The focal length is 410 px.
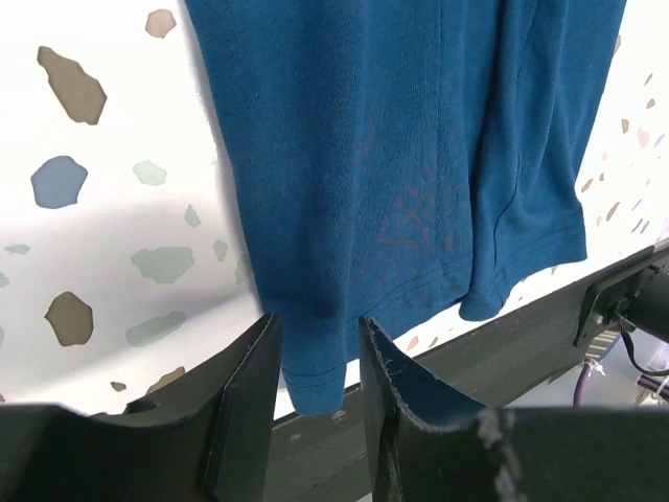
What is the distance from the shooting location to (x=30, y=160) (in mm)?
106

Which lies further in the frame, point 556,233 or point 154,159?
point 556,233

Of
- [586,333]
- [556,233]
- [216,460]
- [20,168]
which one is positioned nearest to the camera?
[216,460]

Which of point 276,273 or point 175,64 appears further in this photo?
point 276,273

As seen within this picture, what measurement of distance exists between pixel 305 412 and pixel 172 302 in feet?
0.286

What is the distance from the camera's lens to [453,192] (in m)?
0.192

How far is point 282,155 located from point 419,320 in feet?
0.410

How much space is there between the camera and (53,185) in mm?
111

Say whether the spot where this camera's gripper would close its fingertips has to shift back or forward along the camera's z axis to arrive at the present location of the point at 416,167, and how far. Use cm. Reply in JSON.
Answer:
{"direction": "forward", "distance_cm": 2.6}

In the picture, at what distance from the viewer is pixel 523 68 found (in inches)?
7.05

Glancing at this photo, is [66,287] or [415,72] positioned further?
[415,72]

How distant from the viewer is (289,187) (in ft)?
0.476

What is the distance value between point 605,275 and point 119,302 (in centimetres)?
41.4

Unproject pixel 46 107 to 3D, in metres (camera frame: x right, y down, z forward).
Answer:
(-0.076, -0.038, 0.103)

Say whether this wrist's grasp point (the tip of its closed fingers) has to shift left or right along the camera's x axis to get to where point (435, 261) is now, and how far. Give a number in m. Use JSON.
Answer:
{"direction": "right", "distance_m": 0.056}

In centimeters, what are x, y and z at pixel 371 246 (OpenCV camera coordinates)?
(1.3, -0.4, 18.1)

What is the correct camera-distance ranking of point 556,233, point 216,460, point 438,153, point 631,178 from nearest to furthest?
point 216,460 < point 438,153 < point 556,233 < point 631,178

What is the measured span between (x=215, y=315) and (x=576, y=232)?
23.4 centimetres

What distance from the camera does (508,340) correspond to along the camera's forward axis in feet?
1.057

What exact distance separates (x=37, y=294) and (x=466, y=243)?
18.1 centimetres

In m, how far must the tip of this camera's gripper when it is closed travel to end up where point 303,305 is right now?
0.023

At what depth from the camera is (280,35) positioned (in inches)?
4.83

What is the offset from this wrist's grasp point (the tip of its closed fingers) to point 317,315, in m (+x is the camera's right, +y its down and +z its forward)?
(-0.002, 0.001, 0.022)

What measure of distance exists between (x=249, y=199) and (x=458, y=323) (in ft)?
0.595

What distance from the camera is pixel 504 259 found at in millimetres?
242

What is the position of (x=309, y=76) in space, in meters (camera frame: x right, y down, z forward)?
(-0.010, -0.056, 0.129)

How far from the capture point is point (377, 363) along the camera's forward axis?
0.314 ft
